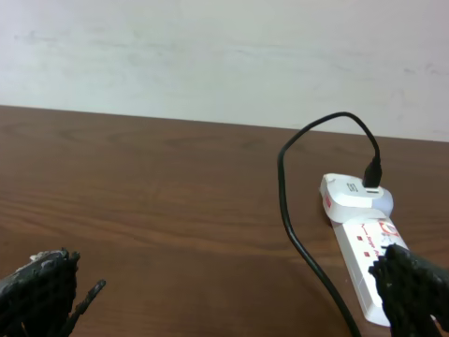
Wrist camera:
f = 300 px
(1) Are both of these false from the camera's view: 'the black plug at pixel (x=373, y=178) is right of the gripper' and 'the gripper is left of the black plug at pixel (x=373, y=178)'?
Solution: no
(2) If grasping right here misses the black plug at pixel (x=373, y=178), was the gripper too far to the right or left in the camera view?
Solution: left
